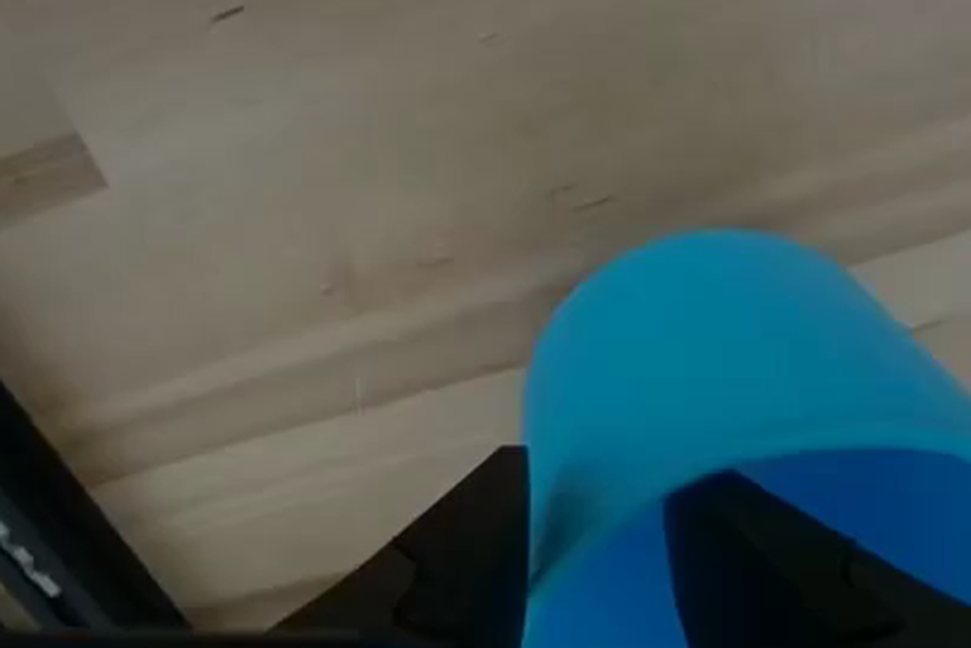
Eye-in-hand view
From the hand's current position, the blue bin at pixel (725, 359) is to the right.
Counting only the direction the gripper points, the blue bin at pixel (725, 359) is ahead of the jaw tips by 0.9 centimeters.
